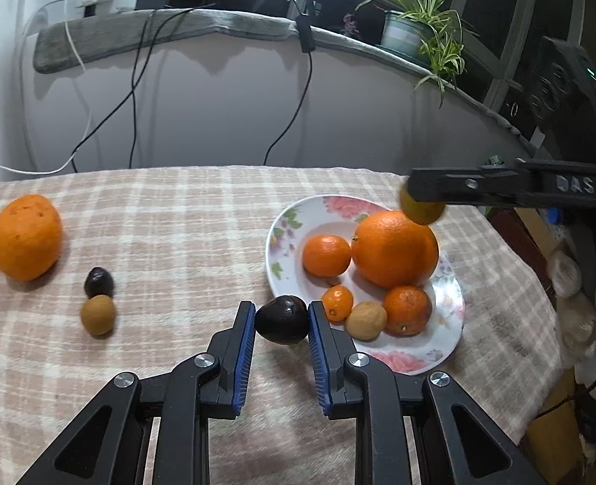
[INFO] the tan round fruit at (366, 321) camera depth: 17.0 cm.
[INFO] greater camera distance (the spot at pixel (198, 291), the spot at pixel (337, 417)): The spot at pixel (198, 291).
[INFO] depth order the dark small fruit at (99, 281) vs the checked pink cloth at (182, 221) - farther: The checked pink cloth.
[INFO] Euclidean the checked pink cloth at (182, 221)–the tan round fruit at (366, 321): 17.6 cm.
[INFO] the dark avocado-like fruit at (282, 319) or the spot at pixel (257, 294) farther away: The spot at pixel (257, 294).
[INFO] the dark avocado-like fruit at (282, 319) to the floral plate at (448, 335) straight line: 14.6 cm.
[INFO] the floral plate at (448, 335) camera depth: 17.5 cm.
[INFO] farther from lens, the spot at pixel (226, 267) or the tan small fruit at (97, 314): The spot at pixel (226, 267).
